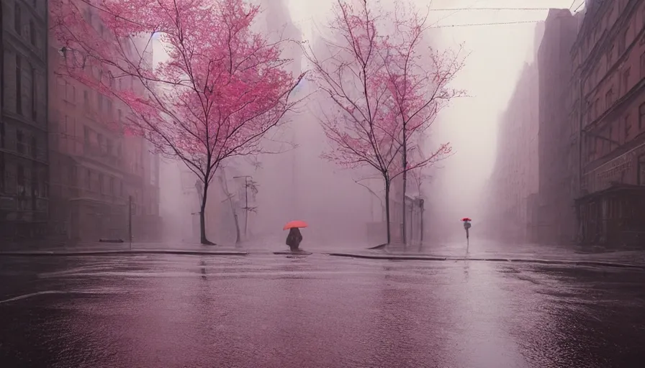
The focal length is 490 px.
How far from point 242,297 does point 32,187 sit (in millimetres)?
23647

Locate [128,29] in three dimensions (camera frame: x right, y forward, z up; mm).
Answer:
(-9401, 23750, 7517)

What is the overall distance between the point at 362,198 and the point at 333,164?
561cm

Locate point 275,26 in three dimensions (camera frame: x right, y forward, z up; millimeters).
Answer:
(-5246, 54531, 17500)

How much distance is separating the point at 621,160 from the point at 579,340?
81.5 feet

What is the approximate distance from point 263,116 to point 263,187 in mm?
34226

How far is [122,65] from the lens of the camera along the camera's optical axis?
38.4 metres

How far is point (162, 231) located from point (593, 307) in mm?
45964

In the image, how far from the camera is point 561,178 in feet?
151

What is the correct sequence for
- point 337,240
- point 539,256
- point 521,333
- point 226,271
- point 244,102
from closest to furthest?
point 521,333
point 226,271
point 539,256
point 244,102
point 337,240

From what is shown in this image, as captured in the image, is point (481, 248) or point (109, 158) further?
point (109, 158)

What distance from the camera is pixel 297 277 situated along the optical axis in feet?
31.1

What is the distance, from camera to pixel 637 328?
17.7 feet

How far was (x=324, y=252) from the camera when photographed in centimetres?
1750

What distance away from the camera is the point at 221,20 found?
875 inches

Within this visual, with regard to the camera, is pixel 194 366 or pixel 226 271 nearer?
pixel 194 366

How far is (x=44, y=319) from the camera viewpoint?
5.50 m

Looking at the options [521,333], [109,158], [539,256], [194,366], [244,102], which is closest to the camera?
[194,366]

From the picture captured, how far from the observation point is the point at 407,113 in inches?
936

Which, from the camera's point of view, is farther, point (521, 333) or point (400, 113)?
point (400, 113)

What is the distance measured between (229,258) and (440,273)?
22.5ft

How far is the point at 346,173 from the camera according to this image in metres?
58.9

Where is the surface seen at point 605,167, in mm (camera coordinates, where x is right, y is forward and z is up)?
(16988, 29469, 974)
